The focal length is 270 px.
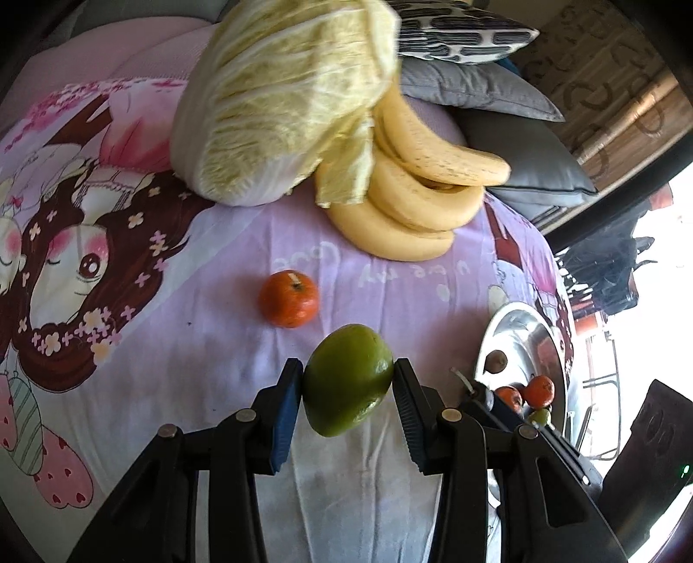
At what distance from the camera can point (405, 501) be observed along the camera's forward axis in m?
0.158

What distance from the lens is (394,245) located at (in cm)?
22.0

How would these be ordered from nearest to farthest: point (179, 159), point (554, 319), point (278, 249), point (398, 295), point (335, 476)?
point (179, 159), point (335, 476), point (278, 249), point (398, 295), point (554, 319)

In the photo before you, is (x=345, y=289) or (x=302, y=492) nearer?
(x=302, y=492)

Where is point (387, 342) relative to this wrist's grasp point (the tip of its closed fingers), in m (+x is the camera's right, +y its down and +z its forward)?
(0.033, 0.000, 0.072)

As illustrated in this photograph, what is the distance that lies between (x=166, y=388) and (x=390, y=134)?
0.218 meters

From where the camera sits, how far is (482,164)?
7.64 inches

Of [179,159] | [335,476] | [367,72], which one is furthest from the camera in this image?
[335,476]

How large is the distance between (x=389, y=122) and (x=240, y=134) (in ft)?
0.323

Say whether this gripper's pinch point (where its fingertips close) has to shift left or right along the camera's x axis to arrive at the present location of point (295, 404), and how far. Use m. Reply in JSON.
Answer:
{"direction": "left", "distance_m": 0.020}

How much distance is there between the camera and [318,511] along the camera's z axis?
134 mm

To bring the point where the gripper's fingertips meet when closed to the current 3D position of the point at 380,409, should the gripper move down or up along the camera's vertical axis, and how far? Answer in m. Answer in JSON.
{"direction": "down", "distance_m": 0.047}

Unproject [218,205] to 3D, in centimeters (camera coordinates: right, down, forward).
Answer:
(-9.9, -7.3, 18.1)

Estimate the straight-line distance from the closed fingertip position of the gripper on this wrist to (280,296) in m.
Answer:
0.057

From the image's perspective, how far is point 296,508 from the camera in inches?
5.12

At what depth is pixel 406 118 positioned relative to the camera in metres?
0.147

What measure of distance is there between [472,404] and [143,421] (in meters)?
0.196

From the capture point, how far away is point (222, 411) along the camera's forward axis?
0.138m

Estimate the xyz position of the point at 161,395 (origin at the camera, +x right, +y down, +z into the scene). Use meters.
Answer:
(-0.111, 0.059, 0.124)

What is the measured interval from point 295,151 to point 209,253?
0.304ft

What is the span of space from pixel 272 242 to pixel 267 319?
0.058m

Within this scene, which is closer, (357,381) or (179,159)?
(357,381)

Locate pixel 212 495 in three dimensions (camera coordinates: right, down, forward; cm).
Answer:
(-3.1, 4.7, 4.4)

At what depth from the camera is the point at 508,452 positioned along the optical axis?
0.061 metres

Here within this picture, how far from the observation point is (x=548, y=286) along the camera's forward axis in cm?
37.9

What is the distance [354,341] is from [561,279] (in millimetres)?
564
